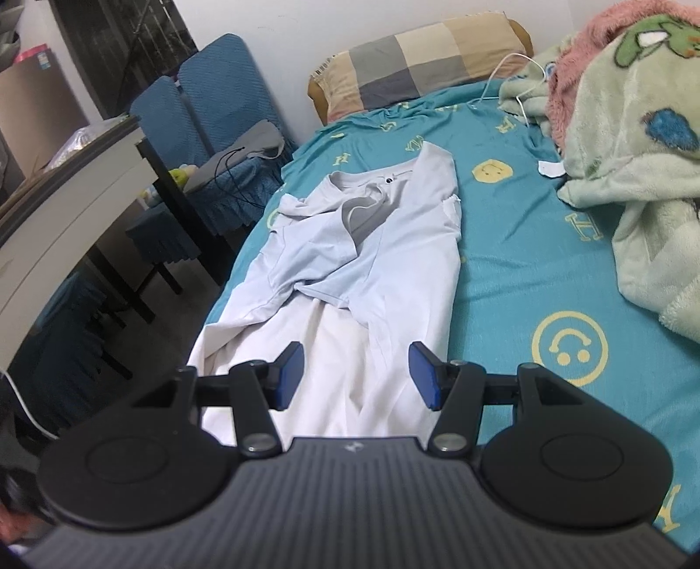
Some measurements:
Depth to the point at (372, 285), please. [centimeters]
34.3
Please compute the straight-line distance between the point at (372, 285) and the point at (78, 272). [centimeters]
178.4
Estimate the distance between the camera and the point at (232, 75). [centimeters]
115.0
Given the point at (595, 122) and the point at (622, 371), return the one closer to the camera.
point at (622, 371)
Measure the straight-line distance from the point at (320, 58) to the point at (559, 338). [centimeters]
129.9
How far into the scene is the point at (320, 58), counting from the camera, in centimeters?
110.1
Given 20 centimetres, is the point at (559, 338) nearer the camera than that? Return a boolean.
false
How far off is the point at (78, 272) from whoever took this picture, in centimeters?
128.1
